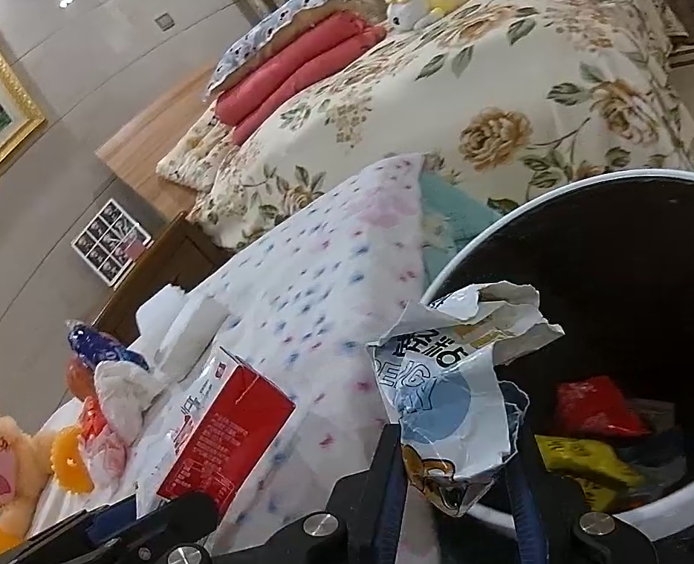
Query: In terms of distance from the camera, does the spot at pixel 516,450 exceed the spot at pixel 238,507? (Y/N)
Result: N
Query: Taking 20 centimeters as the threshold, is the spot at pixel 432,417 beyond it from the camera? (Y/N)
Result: N
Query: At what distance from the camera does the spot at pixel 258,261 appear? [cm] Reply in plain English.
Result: In this image, the depth of the spot at pixel 258,261 is roughly 45.6 centimeters.
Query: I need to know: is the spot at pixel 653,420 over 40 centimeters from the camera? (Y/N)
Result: N
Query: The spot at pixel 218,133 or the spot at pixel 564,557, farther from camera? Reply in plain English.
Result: Comparing the spot at pixel 564,557 and the spot at pixel 218,133, the more distant object is the spot at pixel 218,133.
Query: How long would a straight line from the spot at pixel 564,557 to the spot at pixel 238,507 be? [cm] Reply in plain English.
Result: Straight-line distance, the spot at pixel 564,557 to the spot at pixel 238,507: 18.7 centimeters.
